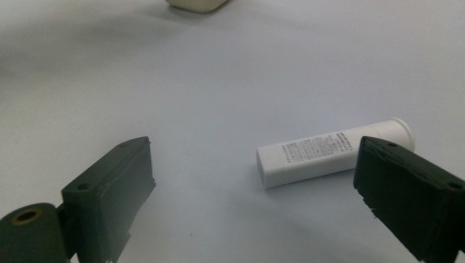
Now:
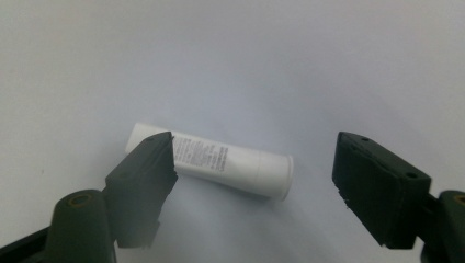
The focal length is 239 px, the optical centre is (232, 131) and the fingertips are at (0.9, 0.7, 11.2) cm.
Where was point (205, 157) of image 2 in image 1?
[330, 146]
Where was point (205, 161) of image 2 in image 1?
[333, 148]
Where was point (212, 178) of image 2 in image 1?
[345, 161]
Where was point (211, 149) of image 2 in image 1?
[330, 139]
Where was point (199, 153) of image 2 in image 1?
[324, 146]
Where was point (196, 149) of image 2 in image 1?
[319, 143]
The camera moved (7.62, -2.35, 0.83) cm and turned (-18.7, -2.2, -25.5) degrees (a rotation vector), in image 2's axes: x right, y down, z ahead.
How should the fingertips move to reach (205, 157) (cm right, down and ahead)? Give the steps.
Match in image 1: (330, 146)
Lens distortion: small
Without the rotation = (330, 146) rotated by (18.7, 2.2, 25.5) degrees = (342, 113)
Disparity in x = 342 − 205 = 137 px
Pixels from centre = 342 − 232 = 110 px
Depth = (focal length × move right − pixels from centre × move ahead) ÷ disparity = (239 × 7.62 − 110 × 0.83) ÷ 137 = (1821.18 − 91.3) ÷ 137 = 1729.88 ÷ 137 = 12.6 cm
Right of the camera = (x − centre x) × depth ÷ focal length = (205 − 232) × 12.6 ÷ 239 = -1.4 cm
Down from the camera = (y − centre y) × depth ÷ focal length = (157 − 131) × 12.6 ÷ 239 = 1.4 cm
From the fingertips = (right, down, depth) − fingertips = (-1.4, 1.4, 12.6) − (0.9, 0.7, 11.2) = (-2.3, 0.7, 1.4) cm
Between the fingers? maybe
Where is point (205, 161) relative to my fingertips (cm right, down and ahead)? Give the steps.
Match in image 1: (333, 148)
Lens distortion: small
Without the rotation = (333, 148) rotated by (18.7, 2.2, 25.5) degrees = (343, 116)
Disparity in x = 343 − 205 = 138 px
Pixels from centre = 343 − 232 = 111 px
Depth = (focal length × move right − pixels from centre × move ahead) ÷ disparity = (239 × 7.62 − 111 × 0.83) ÷ 138 = (1821.18 − 92.13) ÷ 138 = 1729.05 ÷ 138 = 12.5 cm
Right of the camera = (x − centre x) × depth ÷ focal length = (205 − 232) × 12.5 ÷ 239 = -1.4 cm
Down from the camera = (y − centre y) × depth ÷ focal length = (161 − 131) × 12.5 ÷ 239 = 1.6 cm
From the fingertips = (right, down, depth) − fingertips = (-1.4, 1.6, 12.5) − (0.9, 0.7, 11.2) = (-2.3, 0.9, 1.3) cm
Between the fingers? maybe
